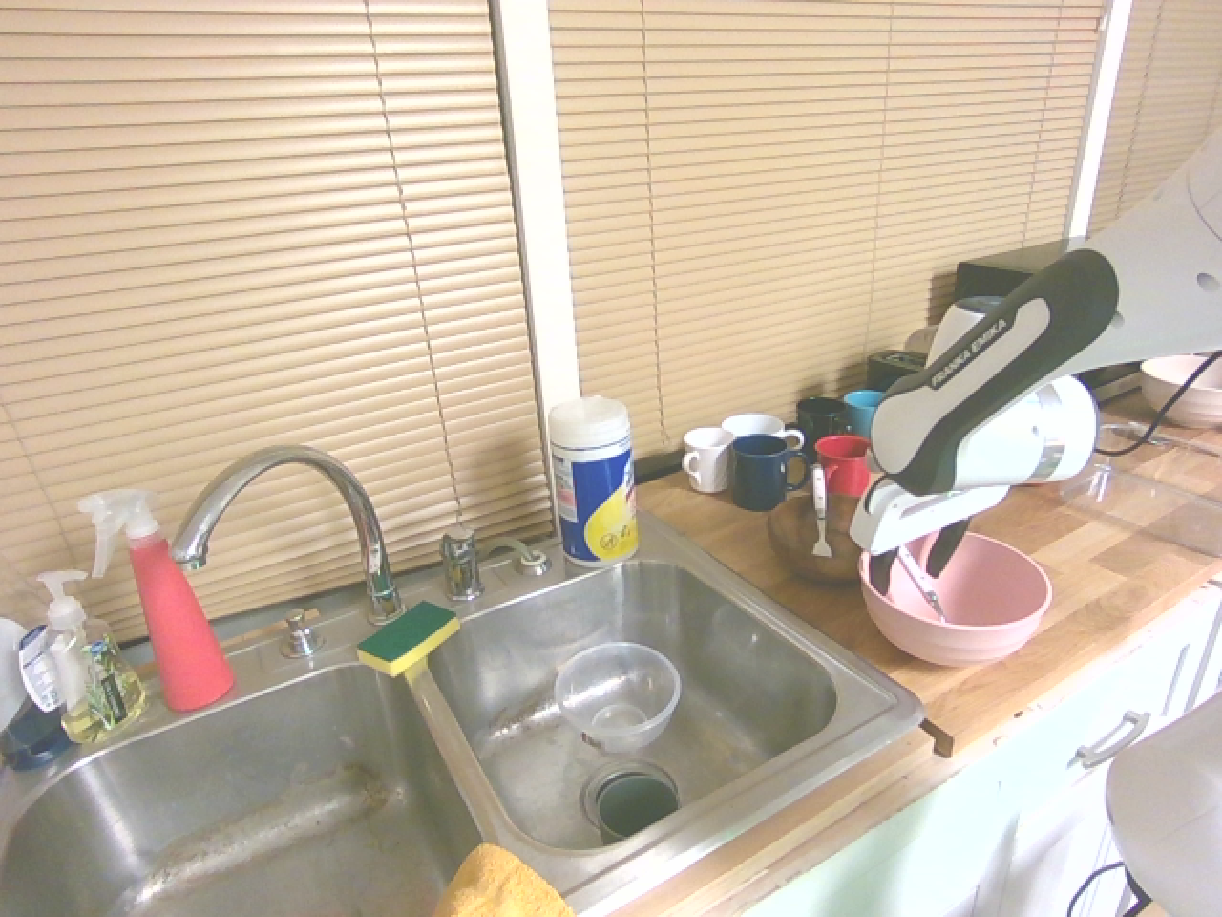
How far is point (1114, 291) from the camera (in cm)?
44.6
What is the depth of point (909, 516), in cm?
76.3
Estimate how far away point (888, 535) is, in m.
0.762
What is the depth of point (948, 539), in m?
0.850
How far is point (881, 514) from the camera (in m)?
0.739
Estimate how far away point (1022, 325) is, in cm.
49.8
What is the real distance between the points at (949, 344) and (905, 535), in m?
0.207
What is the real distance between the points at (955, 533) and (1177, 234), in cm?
46.9
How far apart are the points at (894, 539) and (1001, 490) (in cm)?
15.0
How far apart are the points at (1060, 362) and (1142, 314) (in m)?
0.051
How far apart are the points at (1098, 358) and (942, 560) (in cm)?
44.0
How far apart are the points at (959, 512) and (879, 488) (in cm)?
13.1
